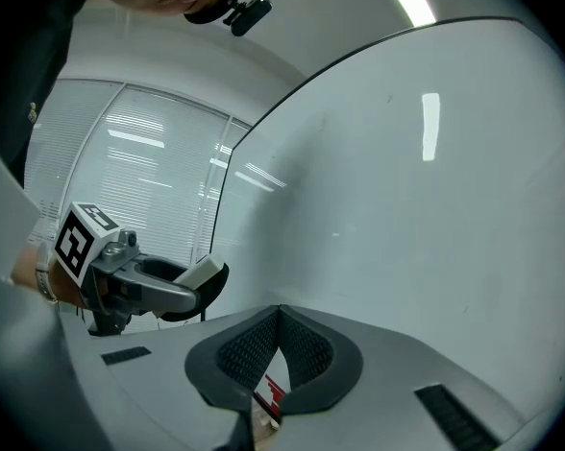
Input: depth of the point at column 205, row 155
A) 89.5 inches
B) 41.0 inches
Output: B
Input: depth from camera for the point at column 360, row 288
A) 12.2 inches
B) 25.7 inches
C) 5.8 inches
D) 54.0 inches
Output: C
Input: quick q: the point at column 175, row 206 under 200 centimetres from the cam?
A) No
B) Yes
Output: B
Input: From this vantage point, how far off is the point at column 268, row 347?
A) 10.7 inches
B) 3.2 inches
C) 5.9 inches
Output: B
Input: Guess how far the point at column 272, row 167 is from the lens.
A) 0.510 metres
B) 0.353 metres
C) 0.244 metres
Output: B
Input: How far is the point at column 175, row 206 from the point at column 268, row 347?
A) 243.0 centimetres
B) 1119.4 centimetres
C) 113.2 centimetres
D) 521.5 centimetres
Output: C
